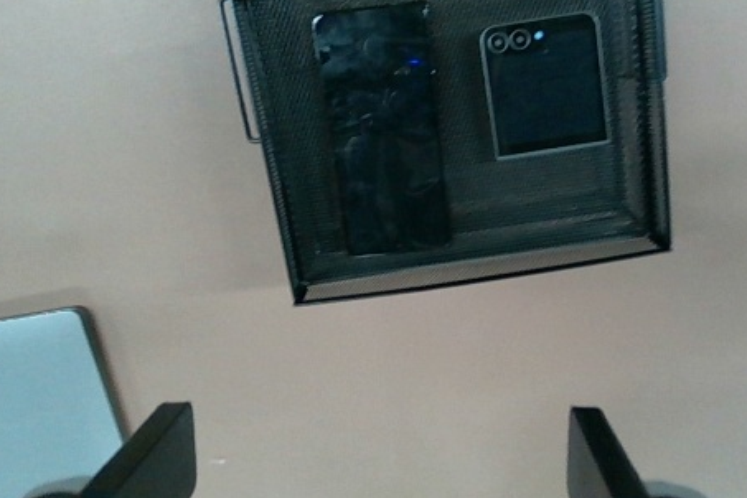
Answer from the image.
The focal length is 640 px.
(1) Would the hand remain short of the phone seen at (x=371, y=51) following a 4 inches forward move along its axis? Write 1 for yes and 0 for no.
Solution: 1
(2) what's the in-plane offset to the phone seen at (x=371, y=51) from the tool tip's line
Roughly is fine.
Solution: 1 inch to the left, then 5 inches up
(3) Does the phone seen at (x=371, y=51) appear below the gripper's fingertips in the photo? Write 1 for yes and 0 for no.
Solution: 0
